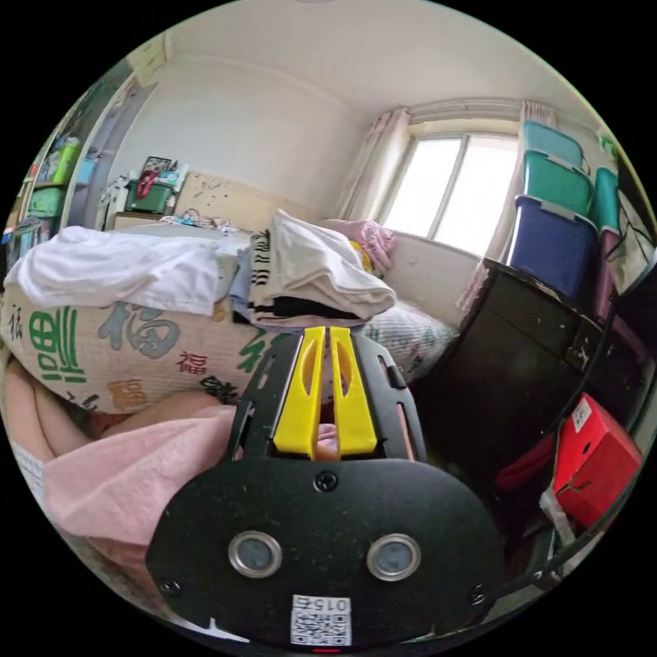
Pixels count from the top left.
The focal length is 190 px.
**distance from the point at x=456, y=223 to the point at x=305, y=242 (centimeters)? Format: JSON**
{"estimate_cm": 201.5}

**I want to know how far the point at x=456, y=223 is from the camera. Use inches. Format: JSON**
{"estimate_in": 61.7}

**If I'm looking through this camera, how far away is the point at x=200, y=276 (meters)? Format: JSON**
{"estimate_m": 0.345}

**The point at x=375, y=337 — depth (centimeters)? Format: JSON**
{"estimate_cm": 60.9}

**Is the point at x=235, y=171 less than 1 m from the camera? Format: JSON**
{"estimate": false}

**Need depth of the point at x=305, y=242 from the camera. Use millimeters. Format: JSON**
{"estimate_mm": 439}

